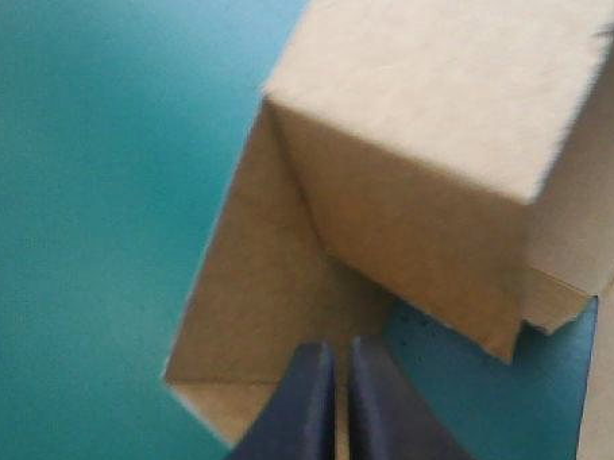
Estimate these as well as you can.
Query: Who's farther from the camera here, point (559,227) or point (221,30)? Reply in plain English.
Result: The farther one is point (221,30).
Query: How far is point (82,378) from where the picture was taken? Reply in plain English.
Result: Its depth is about 17.6 inches.
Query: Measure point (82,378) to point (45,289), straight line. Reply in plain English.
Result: Estimated: 2.8 inches.
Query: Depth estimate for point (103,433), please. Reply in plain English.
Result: The depth is 17.0 inches.
